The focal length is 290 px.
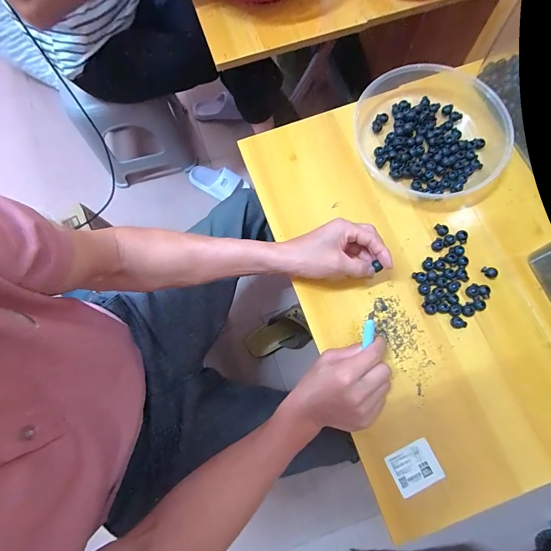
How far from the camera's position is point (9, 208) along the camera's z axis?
241mm

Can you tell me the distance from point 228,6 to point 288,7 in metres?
0.12

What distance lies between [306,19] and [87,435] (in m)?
0.75

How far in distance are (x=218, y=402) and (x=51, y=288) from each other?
36.0 cm

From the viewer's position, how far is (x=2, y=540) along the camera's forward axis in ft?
0.62

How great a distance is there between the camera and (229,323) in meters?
0.90

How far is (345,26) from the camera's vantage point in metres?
0.54

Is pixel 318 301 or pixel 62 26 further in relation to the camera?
pixel 62 26

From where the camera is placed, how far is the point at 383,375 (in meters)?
0.34

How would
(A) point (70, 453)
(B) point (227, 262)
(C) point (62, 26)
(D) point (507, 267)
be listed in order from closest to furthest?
(A) point (70, 453) < (B) point (227, 262) < (D) point (507, 267) < (C) point (62, 26)

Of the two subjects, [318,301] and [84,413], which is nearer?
[84,413]

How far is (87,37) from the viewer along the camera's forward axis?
1.981 ft

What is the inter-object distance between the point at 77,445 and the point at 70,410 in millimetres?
35

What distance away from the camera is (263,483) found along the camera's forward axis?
13.18 inches

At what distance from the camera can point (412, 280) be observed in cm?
41.1

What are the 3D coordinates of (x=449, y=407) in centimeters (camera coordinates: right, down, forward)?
(22.6, 17.1, 37.2)

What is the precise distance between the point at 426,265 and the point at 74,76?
32.58 inches

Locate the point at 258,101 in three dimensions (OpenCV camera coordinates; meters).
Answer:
(-0.052, -0.528, 0.874)

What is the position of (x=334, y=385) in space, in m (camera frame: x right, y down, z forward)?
(0.068, 0.128, 0.334)

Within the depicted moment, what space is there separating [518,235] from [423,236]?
0.458 feet

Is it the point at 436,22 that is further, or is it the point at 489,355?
the point at 436,22

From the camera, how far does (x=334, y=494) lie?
0.80 meters

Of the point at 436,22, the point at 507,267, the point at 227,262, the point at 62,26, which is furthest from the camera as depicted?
the point at 436,22
